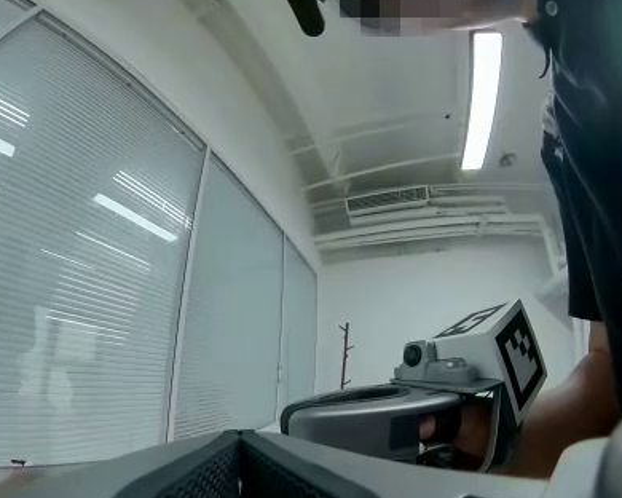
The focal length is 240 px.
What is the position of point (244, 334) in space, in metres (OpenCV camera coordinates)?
(-0.368, 0.486, 1.287)

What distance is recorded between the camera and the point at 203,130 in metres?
1.299

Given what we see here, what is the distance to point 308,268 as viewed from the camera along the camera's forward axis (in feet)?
8.899

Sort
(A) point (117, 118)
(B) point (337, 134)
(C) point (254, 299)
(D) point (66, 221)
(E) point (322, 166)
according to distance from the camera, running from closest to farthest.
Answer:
(D) point (66, 221)
(A) point (117, 118)
(C) point (254, 299)
(B) point (337, 134)
(E) point (322, 166)

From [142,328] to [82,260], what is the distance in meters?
0.320

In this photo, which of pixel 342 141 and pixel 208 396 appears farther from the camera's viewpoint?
pixel 342 141

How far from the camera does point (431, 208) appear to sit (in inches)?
112.12

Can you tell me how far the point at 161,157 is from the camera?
95.7 cm

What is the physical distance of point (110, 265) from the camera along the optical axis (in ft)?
2.034

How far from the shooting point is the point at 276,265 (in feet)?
6.216

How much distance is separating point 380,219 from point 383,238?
249mm

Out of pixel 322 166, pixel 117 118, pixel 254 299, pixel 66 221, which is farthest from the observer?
pixel 322 166

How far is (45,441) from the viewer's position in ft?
0.795

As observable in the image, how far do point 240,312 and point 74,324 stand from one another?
2.953 feet

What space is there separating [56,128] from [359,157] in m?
2.769

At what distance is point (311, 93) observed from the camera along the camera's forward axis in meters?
2.188

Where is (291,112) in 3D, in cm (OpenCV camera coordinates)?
(-14.2, -139.8, 245.6)

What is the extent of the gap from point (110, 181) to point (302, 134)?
2277 mm

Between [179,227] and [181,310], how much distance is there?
1.234 feet

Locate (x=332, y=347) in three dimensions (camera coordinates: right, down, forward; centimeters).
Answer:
(28.5, 110.0, 266.6)

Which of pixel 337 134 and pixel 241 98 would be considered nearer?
pixel 241 98

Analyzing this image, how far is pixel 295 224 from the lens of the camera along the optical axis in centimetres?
251.2

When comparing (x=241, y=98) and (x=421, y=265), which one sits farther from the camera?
(x=421, y=265)
